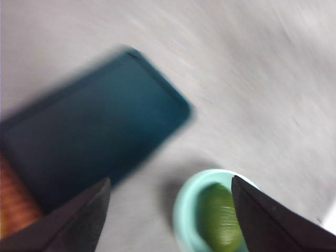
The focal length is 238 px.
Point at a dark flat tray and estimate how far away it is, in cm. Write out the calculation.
Location: (90, 132)
Opposite edges: (18, 174), (173, 86)
Size in pixels = √((173 − 18)² + (174 − 86)²) = 178 px
Real size ≈ 24.2 cm
Depth = focal length × real size ÷ size in pixels = 238 × 24.2 ÷ 178 = 32.4 cm
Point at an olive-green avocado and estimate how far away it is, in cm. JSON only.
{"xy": [220, 217], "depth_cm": 28.3}
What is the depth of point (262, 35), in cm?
47.9
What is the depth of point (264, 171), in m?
0.370
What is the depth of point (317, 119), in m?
0.431
